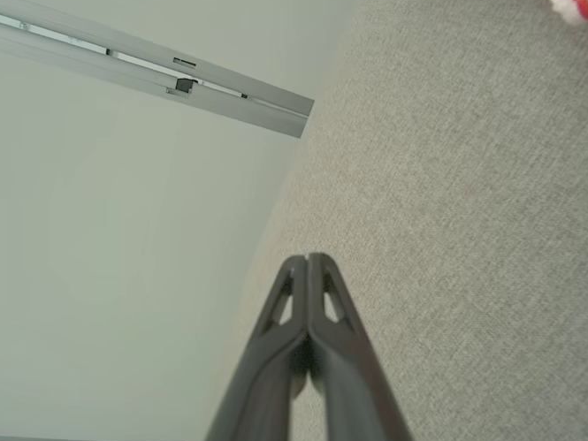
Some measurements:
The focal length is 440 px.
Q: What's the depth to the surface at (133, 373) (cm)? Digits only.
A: 95.8
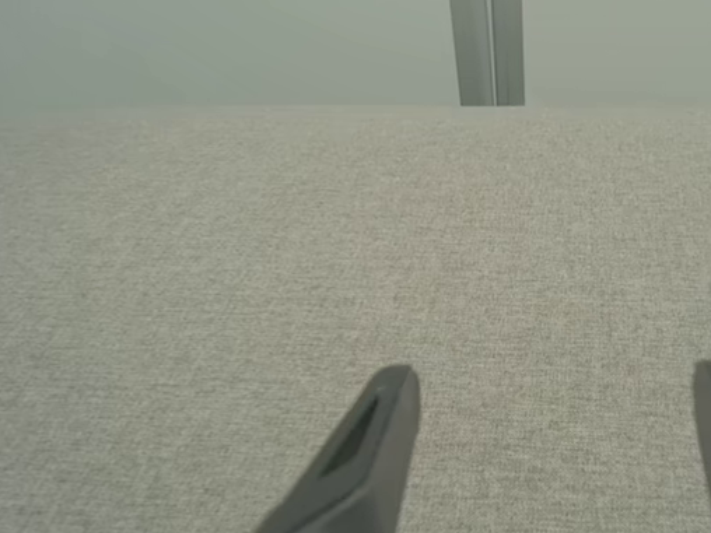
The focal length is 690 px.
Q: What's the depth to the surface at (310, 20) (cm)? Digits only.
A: 71.1
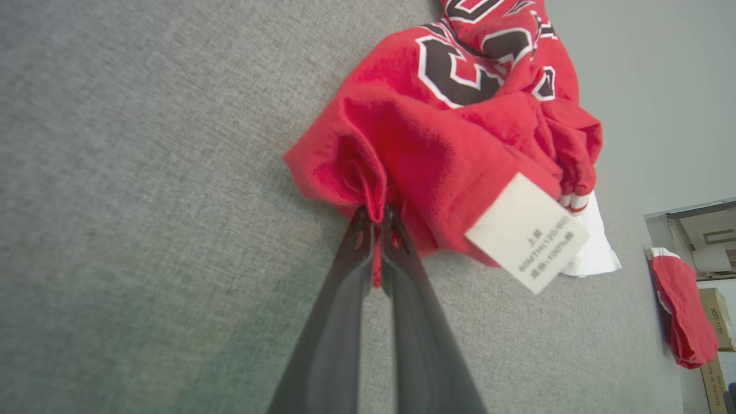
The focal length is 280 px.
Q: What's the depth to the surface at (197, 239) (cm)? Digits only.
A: 8.4
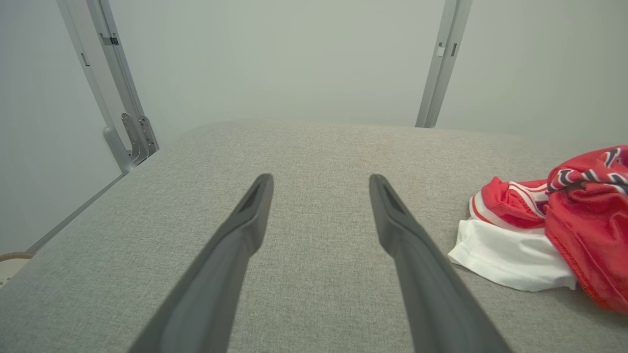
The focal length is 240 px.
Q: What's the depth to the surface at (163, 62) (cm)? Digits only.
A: 67.8
